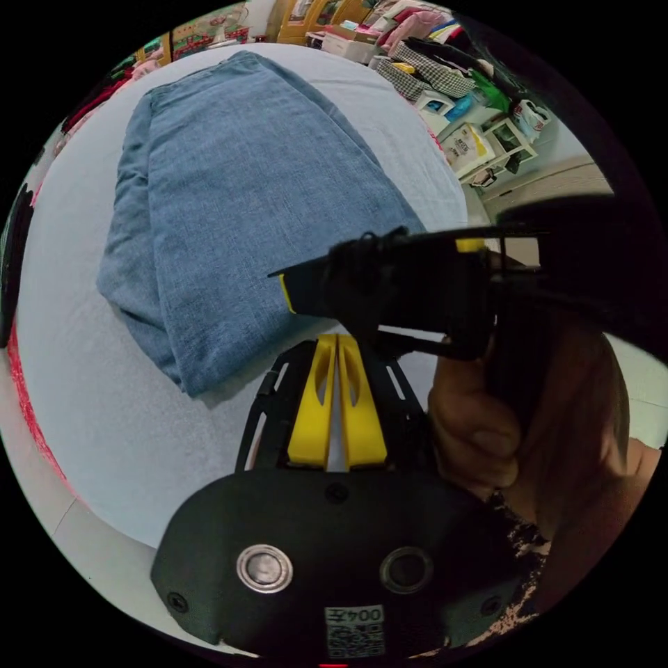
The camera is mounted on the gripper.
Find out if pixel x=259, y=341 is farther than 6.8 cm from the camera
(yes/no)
Yes.
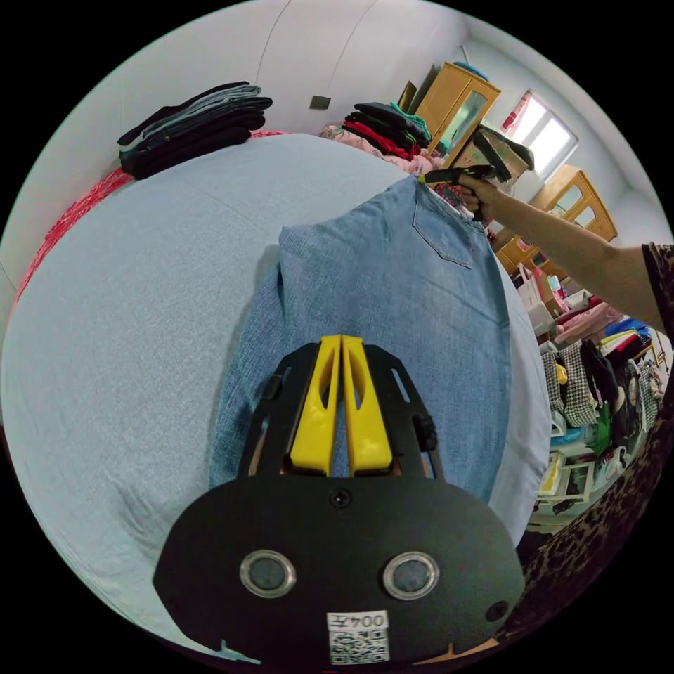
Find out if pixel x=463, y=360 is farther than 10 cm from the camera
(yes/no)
Yes.
